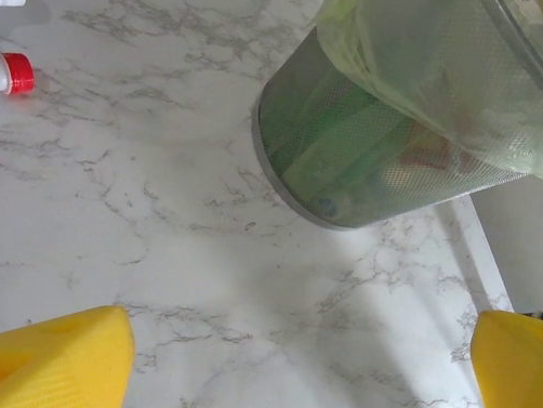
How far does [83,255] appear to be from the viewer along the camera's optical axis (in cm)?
33.9

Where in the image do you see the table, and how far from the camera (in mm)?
[301,396], 395 mm

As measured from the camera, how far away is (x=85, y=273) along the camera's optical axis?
1.103 ft

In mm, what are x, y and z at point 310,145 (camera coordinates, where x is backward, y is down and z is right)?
(-401, -56, 38)

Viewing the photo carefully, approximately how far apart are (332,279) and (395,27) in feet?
0.881

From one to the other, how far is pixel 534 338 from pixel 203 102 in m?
0.414

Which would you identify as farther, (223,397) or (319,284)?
(319,284)

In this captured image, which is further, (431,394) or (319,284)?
(431,394)

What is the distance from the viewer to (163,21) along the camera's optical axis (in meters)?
0.458

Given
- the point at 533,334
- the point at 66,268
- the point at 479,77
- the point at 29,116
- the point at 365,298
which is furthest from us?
the point at 365,298

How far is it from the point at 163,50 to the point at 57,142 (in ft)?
0.503

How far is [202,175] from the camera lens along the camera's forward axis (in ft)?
1.376

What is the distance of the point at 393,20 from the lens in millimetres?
289

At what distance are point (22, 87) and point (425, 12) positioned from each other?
1.003 ft

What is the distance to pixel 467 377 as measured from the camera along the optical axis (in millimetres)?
522

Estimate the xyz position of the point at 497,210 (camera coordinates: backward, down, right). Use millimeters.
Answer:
(-691, 11, 382)

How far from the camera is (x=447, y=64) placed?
267 mm

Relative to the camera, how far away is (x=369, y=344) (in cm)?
45.6

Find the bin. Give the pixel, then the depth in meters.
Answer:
(408, 126), 0.329 meters
